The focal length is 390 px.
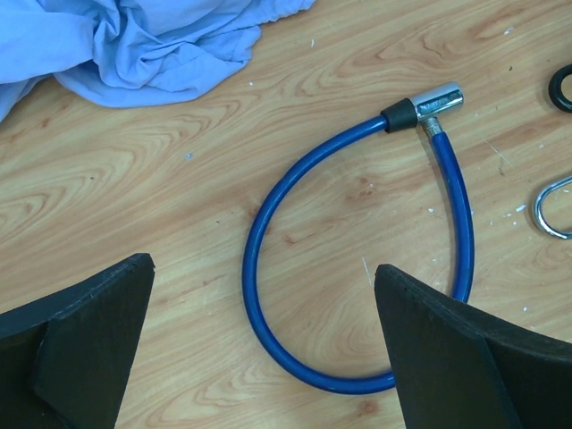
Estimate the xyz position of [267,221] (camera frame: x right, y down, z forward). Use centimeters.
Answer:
(-1.5, 0.5, 30.9)

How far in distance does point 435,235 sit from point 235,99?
0.660 feet

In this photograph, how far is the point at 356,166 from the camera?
0.32 m

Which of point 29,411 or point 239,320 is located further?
point 239,320

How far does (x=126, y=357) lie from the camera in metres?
0.12

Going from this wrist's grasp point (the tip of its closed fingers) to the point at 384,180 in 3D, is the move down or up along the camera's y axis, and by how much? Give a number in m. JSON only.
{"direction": "up", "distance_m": 0.048}

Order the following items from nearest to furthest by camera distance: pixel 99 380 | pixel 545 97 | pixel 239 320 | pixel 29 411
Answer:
pixel 29 411, pixel 99 380, pixel 239 320, pixel 545 97

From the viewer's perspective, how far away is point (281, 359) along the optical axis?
29.4 cm

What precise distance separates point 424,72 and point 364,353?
237 mm

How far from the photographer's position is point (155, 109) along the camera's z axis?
333 millimetres

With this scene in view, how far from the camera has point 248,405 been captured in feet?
0.98

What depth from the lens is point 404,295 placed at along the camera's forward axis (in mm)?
119

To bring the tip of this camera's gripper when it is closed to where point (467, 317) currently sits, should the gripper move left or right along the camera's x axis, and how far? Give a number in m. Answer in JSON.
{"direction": "right", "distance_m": 0.053}

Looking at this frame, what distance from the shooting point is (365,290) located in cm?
30.9

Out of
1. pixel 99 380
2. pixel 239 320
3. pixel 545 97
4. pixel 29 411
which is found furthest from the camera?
pixel 545 97

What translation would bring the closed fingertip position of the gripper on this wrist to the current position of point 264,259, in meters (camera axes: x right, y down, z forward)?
(-0.009, 0.017, 0.165)

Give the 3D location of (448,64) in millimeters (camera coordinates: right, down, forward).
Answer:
(137, -127, 334)

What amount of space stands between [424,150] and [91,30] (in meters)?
0.28

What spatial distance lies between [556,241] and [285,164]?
0.22m

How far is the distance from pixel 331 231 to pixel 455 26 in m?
0.21

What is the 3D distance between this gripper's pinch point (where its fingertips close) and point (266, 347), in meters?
0.17

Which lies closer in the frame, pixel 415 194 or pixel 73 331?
pixel 73 331

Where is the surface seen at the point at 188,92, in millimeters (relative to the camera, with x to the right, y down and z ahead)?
(-84, -104, 327)

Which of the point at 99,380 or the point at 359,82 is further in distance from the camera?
the point at 359,82

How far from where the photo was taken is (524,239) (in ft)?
1.03

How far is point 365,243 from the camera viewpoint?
12.39 inches

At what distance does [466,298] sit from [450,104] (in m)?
0.15
